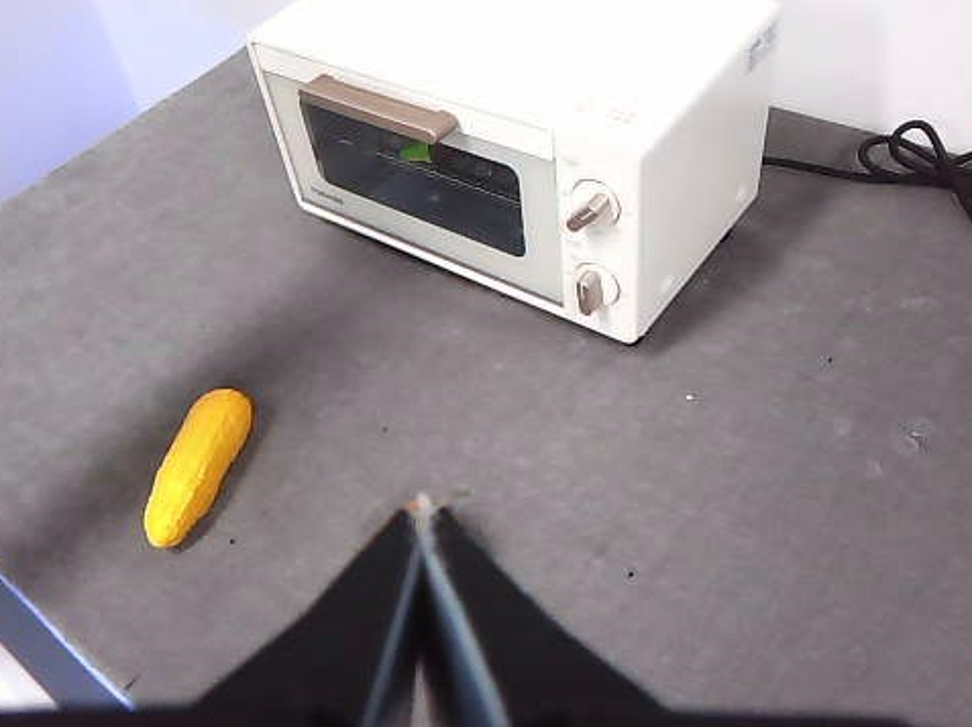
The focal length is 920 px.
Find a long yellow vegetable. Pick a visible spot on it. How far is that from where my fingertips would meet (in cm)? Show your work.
Where the fingertips would meet: at (425, 531), depth ≈ 13.4 cm
Long yellow vegetable: at (200, 463), depth ≈ 66.3 cm
Ahead = object depth - fingertip depth = 66.3 - 13.4 = 52.9 cm
Right of the fingertips ≈ -16.2 cm
Down from the fingertips ≈ 5.3 cm
Total distance = √(ahead² + right² + down²) = √(52.9² + (-16.2)² + 5.3²) = 55.6 cm
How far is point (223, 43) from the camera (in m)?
1.43
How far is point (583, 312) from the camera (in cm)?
67.8
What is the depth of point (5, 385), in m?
0.79
